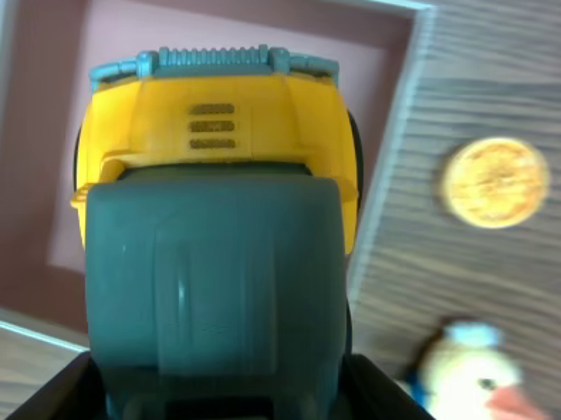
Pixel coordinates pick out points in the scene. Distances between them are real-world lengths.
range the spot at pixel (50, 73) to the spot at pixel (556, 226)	31.7 cm.
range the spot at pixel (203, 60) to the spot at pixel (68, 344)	18.9 cm.
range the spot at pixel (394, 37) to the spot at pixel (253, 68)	16.8 cm.
